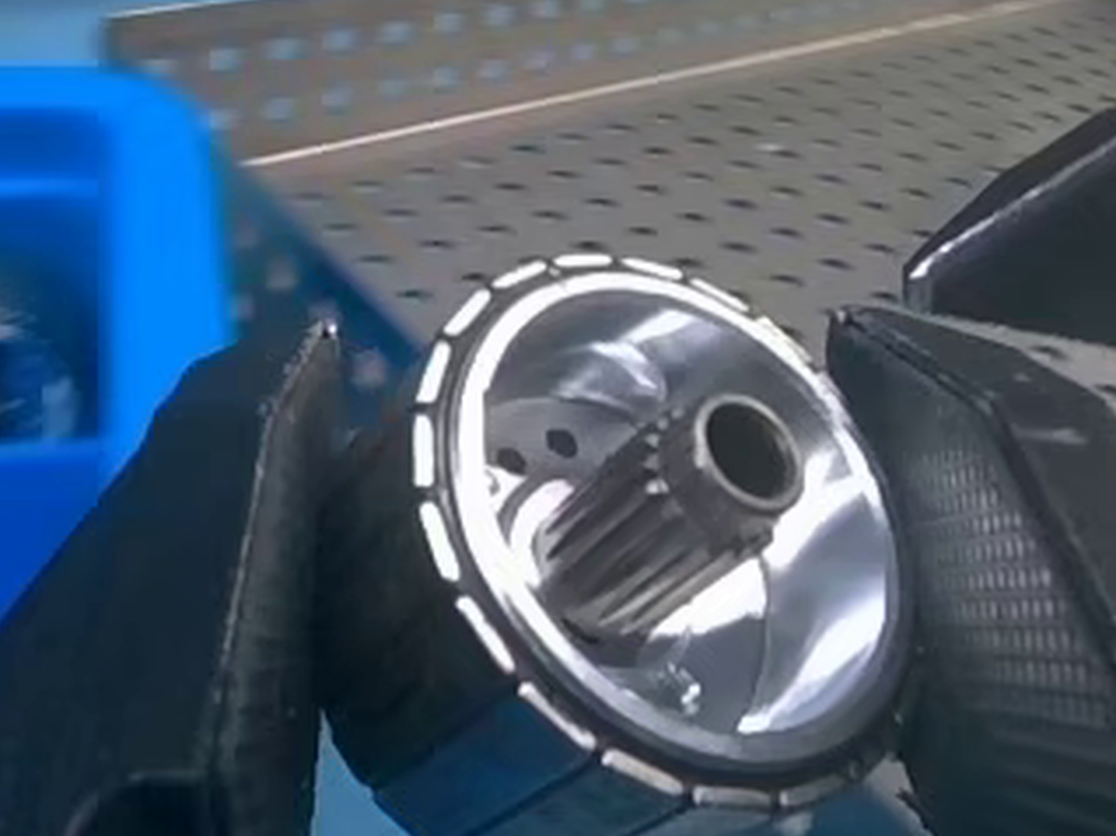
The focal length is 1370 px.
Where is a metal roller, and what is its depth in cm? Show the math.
Position in the image: (617, 585)
Endpoints: (329, 681), (863, 451)
Span in the image = sqrt((863 - 329)**2 + (681 - 451)**2) = 581 px
Actual span ~ 3.6 cm
Distance = focal length * actual span / span in the image = 1370 * 3.6 / 581 = 8.5 cm
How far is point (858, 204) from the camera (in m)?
0.33
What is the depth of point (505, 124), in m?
0.35
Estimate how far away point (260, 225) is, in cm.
21.5
